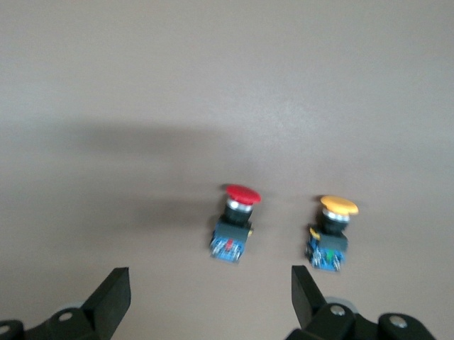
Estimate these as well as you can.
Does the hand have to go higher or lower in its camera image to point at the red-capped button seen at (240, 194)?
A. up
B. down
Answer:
A.
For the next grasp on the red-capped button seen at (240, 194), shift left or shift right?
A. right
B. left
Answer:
A.
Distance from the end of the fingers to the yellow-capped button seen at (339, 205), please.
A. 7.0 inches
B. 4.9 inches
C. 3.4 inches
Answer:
A.
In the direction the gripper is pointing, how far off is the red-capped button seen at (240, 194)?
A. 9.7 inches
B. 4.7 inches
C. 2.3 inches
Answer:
B.
